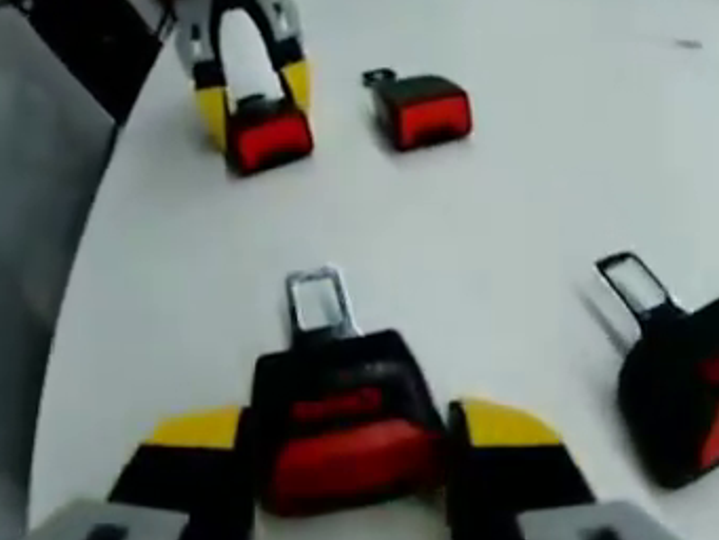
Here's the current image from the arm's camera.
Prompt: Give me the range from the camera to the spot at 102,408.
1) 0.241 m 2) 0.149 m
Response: 2) 0.149 m

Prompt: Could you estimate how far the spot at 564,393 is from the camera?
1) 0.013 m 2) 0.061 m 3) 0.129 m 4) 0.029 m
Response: 3) 0.129 m

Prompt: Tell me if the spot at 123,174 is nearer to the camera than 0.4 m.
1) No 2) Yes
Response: 2) Yes

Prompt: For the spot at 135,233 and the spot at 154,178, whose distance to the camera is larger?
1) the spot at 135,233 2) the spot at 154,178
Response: 2) the spot at 154,178

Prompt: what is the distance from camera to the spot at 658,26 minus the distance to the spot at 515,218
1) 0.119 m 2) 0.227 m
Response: 2) 0.227 m

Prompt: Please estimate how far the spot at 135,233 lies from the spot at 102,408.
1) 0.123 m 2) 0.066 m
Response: 1) 0.123 m

